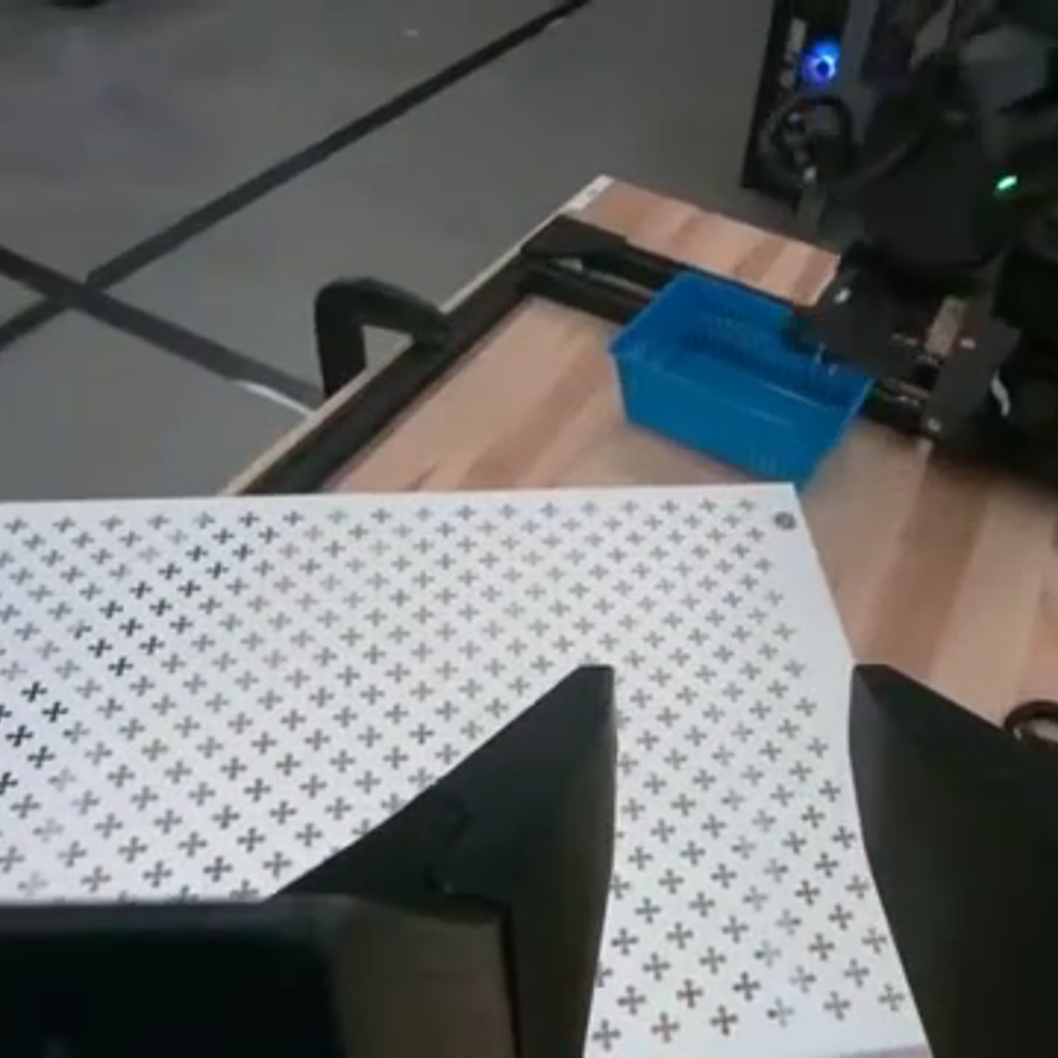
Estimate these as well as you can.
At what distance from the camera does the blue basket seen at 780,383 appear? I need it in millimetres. 665 millimetres
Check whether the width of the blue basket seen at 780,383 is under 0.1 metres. no
